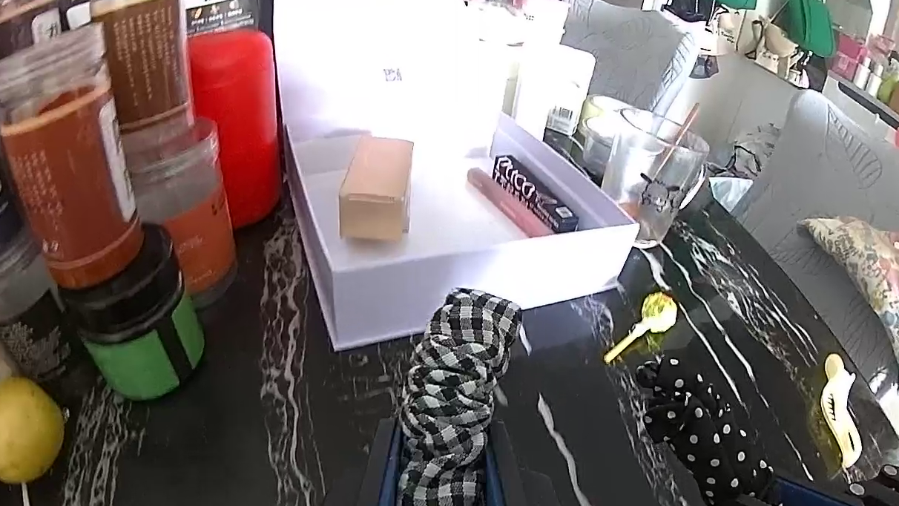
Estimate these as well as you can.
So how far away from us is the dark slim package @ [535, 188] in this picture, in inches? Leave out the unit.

15.0

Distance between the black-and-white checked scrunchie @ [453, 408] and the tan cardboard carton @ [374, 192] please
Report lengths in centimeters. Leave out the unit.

22.2

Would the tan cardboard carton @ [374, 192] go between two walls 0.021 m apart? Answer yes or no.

no

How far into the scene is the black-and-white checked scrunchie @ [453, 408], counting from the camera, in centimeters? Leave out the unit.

10.8

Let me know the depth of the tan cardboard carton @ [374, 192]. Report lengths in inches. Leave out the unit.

11.7

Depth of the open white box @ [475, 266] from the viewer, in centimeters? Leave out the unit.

26.9

